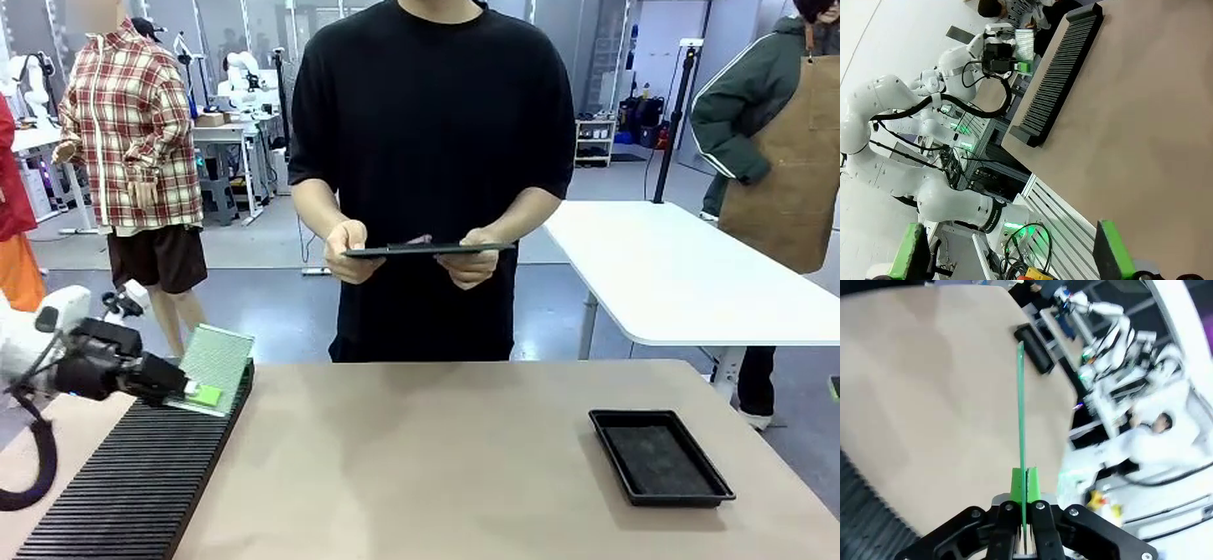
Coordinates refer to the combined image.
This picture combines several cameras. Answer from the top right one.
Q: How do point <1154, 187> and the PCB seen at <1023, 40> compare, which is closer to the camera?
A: Point <1154, 187>
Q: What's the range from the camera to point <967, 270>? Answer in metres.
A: 1.177 m
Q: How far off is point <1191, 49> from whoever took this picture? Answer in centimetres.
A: 50.2 cm
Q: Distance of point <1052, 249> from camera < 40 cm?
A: No
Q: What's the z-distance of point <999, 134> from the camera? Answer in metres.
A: 2.190 m
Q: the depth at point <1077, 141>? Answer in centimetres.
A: 73.5 cm
